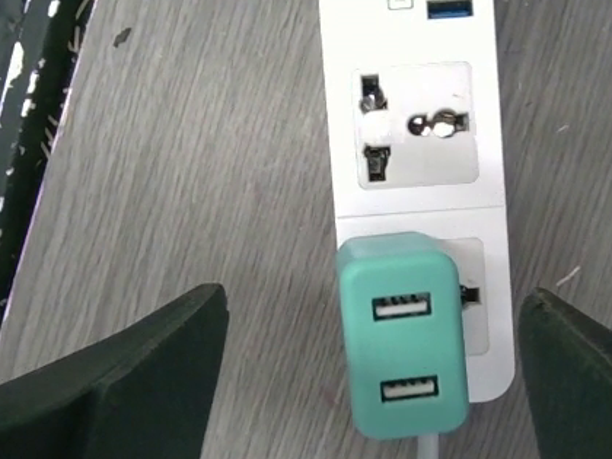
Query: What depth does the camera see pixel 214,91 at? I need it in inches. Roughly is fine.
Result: 8
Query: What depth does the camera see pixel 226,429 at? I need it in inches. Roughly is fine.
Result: 9
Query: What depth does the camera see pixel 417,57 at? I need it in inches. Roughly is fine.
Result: 7
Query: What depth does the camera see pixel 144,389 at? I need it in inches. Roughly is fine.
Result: 4
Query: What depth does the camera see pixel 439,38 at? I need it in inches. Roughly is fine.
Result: 7
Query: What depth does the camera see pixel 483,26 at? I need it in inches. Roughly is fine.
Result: 7
